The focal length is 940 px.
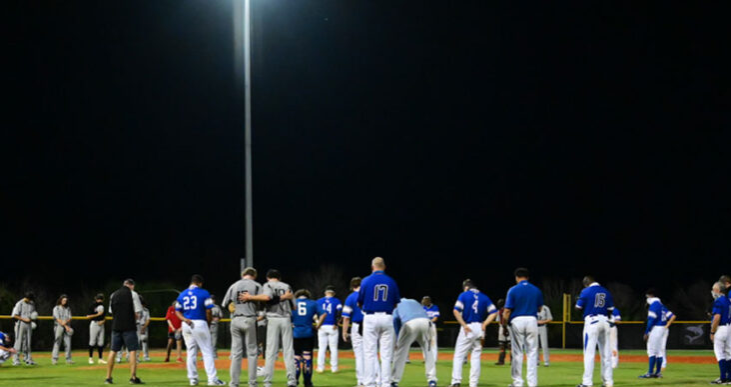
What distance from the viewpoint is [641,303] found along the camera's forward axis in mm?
78356

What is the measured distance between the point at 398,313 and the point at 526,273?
8.20ft

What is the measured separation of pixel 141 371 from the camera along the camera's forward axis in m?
22.8

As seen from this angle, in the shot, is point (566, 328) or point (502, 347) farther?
point (566, 328)

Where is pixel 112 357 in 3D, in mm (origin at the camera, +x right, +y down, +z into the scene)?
(-4694, 3037, 17337)

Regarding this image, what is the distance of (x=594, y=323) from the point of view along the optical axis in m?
17.4

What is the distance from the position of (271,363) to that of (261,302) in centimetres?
108

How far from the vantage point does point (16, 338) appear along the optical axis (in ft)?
82.3

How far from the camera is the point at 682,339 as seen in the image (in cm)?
4170

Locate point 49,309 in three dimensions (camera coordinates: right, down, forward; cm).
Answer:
(-2220, 814, 6554)

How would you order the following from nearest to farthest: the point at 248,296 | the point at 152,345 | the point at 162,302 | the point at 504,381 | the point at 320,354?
the point at 248,296 → the point at 504,381 → the point at 320,354 → the point at 152,345 → the point at 162,302

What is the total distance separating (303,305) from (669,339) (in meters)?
28.6

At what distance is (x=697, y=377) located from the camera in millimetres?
21560

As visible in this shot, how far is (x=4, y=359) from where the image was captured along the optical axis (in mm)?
24242

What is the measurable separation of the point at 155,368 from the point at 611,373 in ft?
40.2

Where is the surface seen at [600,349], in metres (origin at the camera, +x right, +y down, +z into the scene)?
(4.39, 2.91, 17.78)

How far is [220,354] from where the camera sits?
3443 cm

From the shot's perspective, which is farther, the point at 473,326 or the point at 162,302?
the point at 162,302

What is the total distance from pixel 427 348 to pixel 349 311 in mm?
1953

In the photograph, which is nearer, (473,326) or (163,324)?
(473,326)

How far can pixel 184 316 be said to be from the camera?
17471 millimetres

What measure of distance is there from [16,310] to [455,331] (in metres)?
24.7

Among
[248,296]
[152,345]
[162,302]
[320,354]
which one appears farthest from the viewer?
[162,302]
